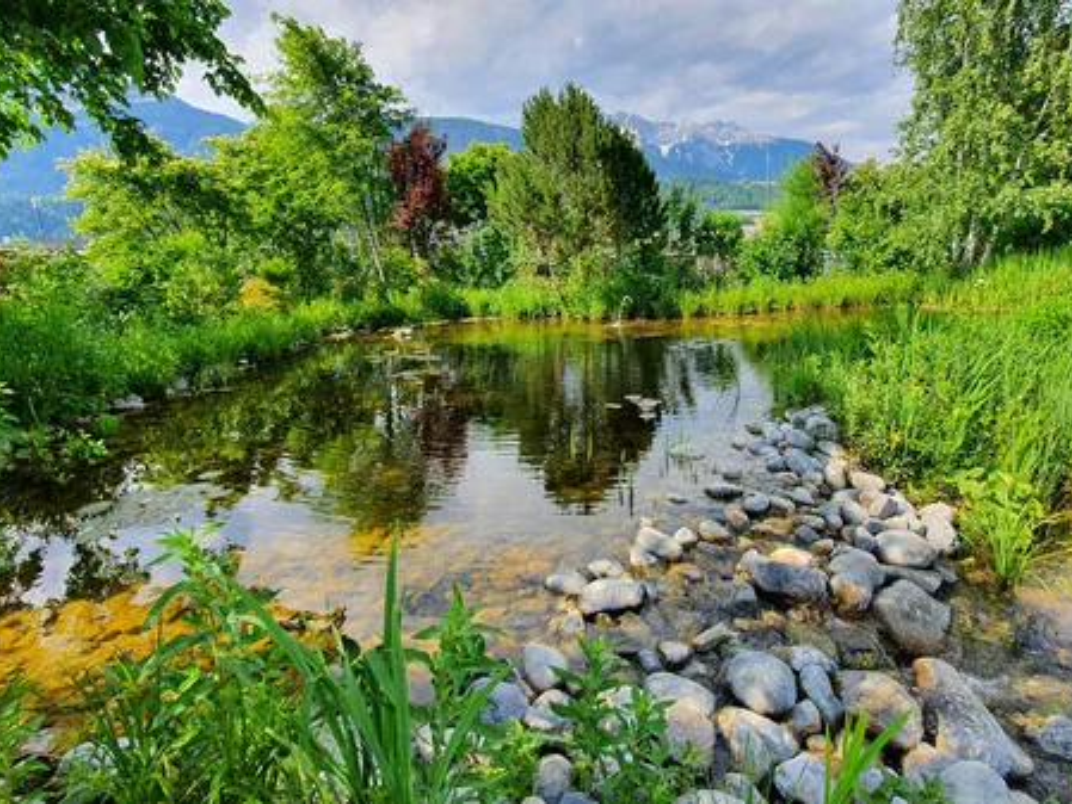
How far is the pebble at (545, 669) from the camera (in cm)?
214.3
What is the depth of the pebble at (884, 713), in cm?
200.8
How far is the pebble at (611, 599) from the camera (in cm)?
264.3
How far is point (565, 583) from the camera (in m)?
2.820
